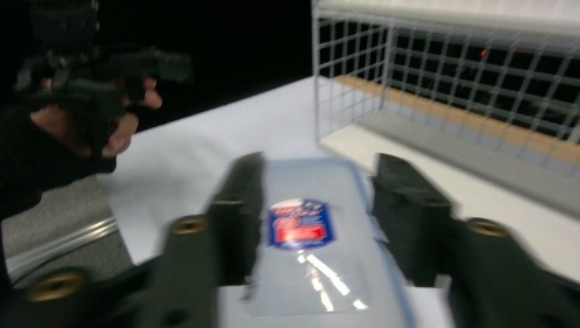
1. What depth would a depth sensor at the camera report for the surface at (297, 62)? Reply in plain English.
As far as I can tell, the surface at (297, 62) is 75.6 centimeters from the camera.
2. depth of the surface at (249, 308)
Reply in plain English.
The scene depth at the surface at (249, 308) is 24.9 centimeters.
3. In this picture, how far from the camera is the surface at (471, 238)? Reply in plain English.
Relative to the camera, the surface at (471, 238) sits at a depth of 6.3 centimeters.
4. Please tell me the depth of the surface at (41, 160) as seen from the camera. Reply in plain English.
The distance from the camera to the surface at (41, 160) comes out to 30.1 centimeters.
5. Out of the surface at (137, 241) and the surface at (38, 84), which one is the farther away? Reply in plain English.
Seen from the camera, of the surface at (137, 241) and the surface at (38, 84) the further one is the surface at (137, 241).
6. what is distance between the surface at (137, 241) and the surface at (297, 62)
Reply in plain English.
The surface at (137, 241) and the surface at (297, 62) sit about 58.7 centimeters from each other.
